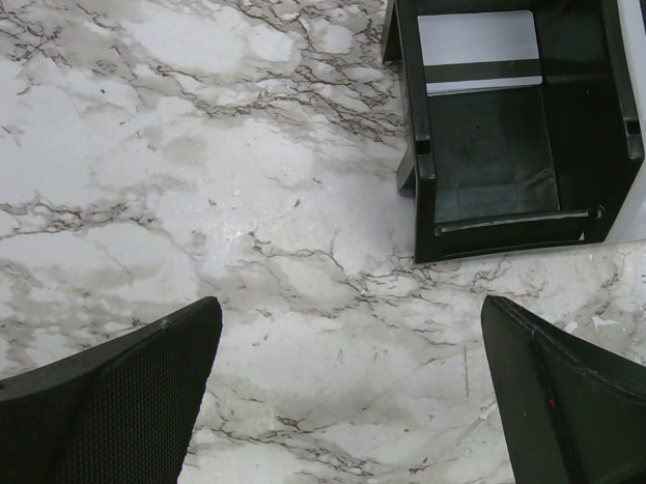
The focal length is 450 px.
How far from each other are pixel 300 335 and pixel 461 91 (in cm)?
19.5

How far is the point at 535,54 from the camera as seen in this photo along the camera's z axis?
293mm

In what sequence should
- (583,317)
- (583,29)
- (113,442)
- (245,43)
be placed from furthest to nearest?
(245,43), (583,317), (583,29), (113,442)

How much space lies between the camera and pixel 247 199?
303 millimetres

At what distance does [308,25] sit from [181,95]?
0.322 ft

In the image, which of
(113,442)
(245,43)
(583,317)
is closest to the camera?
(113,442)

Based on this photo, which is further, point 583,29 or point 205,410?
point 205,410

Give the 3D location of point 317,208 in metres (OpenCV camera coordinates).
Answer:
(-0.003, -0.022, 0.300)

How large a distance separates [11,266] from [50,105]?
10.8 centimetres

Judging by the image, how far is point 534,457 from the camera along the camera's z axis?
99mm

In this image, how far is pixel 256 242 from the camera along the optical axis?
300mm

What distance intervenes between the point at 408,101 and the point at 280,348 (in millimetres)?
170

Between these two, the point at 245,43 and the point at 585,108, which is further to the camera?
the point at 245,43

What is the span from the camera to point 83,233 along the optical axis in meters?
0.306

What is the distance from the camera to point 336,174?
0.990 ft

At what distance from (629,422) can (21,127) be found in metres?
0.364

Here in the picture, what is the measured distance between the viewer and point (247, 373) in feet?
0.957

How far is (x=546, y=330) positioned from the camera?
0.104 metres

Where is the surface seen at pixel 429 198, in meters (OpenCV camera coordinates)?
(0.055, -0.023, 0.228)

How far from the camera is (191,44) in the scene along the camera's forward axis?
1.036 ft

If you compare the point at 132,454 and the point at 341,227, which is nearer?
the point at 132,454

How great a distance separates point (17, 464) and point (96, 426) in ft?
0.059

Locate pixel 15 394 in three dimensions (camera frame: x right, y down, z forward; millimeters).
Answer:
(-48, 24, 76)
